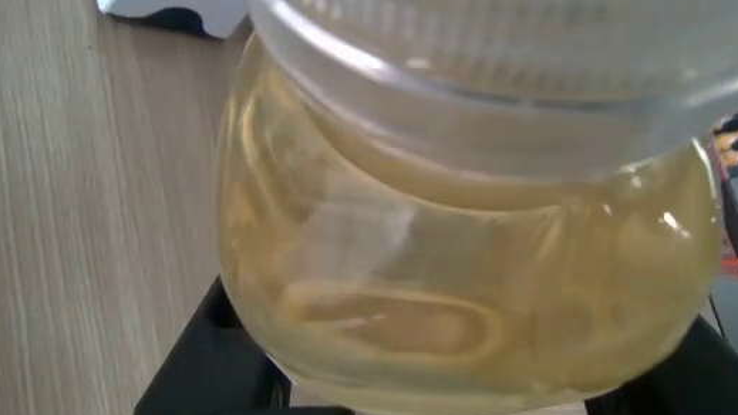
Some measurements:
> Which sits in front relative to the camera, point (117, 115) or point (9, 203)?
point (9, 203)
> I'd like to know which is nearer the camera: point (24, 198) or point (123, 94).
point (24, 198)
> Distance from camera: which is greater, point (161, 296) or point (196, 127)?
point (196, 127)
